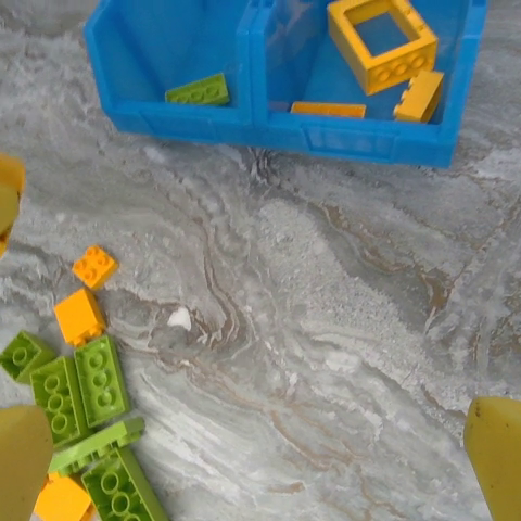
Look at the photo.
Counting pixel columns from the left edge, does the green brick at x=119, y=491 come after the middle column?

no

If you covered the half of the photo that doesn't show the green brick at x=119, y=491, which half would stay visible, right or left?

left

